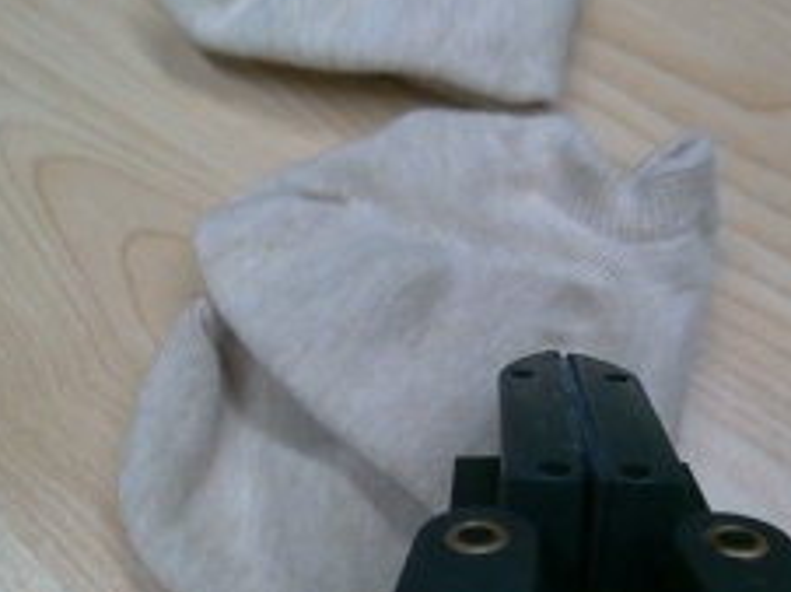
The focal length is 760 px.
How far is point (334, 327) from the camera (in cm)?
11.1
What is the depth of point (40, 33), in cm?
17.4
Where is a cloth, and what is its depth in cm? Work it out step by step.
Pixel: (460, 33)
Edge pixels: (190, 38), (568, 38)
Apparent size = 568 − 190 = 378 px
Real size ≈ 7.9 cm
Distance from the camera = focal length × real size ÷ apparent size = 760 × 7.9 ÷ 378 = 15.9 cm
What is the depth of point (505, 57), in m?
0.152
